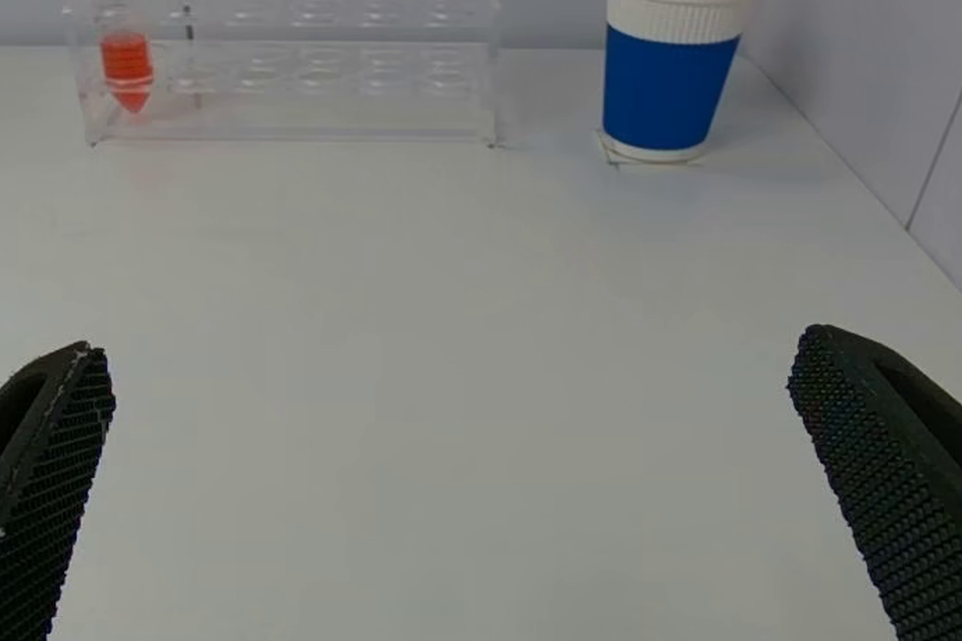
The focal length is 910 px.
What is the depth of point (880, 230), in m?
0.450
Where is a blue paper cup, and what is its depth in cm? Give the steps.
Location: (675, 35)
Edges: (605, 56), (731, 62)
Apparent size = sqrt((731 - 605)^2 + (62 - 56)^2) = 126 px
Real size ≈ 6.4 cm
Distance from the camera = focal length * real size / apparent size = 910 * 6.4 / 126 = 46.2 cm
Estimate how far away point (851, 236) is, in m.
0.444
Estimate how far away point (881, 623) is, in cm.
26.2
